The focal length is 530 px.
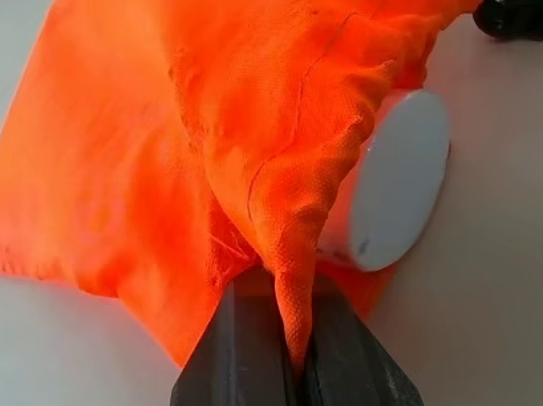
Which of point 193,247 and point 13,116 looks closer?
point 193,247

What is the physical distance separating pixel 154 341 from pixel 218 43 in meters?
0.069

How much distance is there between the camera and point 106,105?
154 millimetres

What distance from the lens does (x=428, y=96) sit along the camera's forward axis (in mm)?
110

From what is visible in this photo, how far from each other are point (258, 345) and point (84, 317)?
0.281 ft

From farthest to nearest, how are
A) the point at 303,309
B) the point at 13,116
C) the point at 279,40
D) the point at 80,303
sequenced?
the point at 13,116, the point at 80,303, the point at 279,40, the point at 303,309

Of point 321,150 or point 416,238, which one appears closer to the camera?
point 321,150

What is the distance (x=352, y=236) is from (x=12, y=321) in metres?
0.113

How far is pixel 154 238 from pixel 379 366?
0.231 feet

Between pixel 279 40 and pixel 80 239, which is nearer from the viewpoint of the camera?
pixel 279 40

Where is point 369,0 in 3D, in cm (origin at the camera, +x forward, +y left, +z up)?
(11.0, -1.9, 4.0)

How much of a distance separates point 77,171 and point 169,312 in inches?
2.37

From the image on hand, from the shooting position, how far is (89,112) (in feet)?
0.525

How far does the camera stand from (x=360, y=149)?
89 mm

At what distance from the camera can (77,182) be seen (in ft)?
0.497

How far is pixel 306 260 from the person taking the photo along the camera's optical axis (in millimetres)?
76

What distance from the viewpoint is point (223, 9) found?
120mm

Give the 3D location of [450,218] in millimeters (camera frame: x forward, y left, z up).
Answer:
(122, -40, -4)

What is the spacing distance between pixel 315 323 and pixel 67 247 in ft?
0.325

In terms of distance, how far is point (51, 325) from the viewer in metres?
0.143

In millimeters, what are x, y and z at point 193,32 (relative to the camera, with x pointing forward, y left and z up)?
(119, 18, 38)

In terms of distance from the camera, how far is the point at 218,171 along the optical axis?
93 millimetres

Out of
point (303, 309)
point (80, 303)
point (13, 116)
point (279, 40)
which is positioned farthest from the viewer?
point (13, 116)
